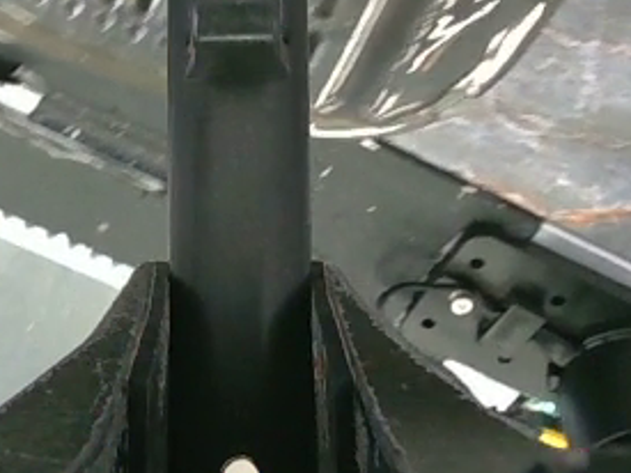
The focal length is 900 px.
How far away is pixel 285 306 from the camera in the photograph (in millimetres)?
132

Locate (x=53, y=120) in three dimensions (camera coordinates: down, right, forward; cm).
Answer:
(-4.9, -11.0, 36.7)

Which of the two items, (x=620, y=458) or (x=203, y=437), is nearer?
(x=620, y=458)

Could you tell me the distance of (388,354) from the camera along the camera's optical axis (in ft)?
0.352

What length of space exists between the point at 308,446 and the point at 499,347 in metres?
0.297

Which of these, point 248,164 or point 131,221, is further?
point 131,221

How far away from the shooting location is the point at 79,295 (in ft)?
1.399

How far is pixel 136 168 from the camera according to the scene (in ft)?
1.237

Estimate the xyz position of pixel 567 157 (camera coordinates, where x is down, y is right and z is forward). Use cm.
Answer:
(-3.2, 10.0, 36.2)

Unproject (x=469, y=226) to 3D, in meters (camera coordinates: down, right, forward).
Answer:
(-0.005, 0.064, 0.385)

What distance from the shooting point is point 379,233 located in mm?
391

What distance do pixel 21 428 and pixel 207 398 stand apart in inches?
1.89

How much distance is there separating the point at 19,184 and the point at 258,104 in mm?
284

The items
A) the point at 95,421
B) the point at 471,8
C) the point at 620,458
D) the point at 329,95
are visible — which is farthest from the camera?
the point at 329,95

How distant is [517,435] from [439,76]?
7.23 inches

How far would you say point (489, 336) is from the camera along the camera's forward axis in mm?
413

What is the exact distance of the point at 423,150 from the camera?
1.199 ft

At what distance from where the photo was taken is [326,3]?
0.255m

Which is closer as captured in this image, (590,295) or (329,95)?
(329,95)

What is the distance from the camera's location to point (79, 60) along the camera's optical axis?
27.4cm

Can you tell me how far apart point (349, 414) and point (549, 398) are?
0.355 meters

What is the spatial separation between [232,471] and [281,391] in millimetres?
14

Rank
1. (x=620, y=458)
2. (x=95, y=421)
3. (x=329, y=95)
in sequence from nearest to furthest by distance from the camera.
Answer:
(x=620, y=458) < (x=95, y=421) < (x=329, y=95)
